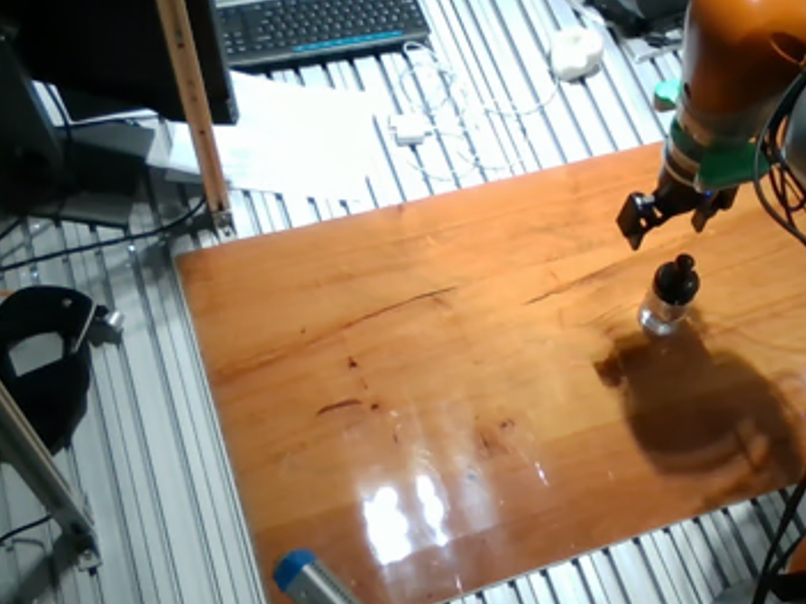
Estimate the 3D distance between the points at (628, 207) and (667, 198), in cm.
4.9
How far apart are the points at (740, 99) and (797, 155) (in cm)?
15.0
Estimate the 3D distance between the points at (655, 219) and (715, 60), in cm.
29.7
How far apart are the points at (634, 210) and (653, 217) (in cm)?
3.9
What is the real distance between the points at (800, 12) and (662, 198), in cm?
31.9
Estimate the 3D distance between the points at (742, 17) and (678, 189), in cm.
28.0
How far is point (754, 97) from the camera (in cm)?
101.3
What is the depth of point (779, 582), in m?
0.993
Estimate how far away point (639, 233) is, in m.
1.277
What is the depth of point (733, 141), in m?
1.091
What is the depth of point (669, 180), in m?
1.202
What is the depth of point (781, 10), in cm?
94.0
